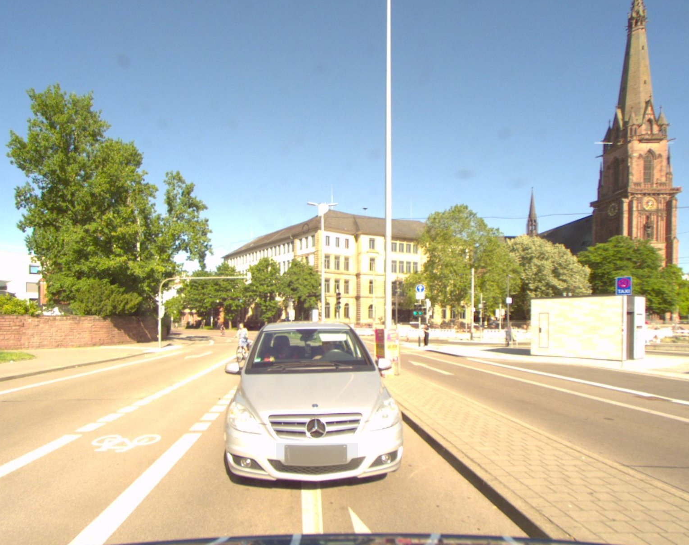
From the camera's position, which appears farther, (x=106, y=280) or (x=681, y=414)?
(x=106, y=280)

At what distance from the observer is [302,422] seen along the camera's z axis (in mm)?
3494

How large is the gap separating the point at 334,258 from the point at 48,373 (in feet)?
218

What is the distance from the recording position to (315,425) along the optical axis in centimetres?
342

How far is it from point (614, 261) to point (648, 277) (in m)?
6.34

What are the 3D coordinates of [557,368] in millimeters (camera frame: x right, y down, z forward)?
(7949, 3709, 16251)

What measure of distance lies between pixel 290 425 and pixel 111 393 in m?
8.61

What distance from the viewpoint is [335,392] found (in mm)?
4071

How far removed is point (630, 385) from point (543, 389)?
2977 millimetres

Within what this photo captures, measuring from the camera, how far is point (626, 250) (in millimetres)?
85300

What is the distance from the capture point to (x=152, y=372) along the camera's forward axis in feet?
46.7

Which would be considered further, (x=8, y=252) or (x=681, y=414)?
(x=8, y=252)

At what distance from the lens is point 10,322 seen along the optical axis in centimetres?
2259

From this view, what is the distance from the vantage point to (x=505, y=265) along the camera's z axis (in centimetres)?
6538

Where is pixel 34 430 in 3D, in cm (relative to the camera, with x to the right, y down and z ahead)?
(-525, 264, 607)

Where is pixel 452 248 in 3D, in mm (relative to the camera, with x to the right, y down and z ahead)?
(16431, -3372, 67873)

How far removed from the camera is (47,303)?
170 ft

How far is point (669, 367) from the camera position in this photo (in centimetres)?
1765

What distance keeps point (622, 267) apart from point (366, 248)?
48.3 m

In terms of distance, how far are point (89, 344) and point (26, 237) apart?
12.1 metres

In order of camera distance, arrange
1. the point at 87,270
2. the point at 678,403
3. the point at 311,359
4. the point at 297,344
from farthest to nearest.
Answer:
the point at 87,270
the point at 678,403
the point at 311,359
the point at 297,344

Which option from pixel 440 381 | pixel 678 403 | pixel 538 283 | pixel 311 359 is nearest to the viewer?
pixel 311 359

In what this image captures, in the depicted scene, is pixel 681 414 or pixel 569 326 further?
pixel 569 326
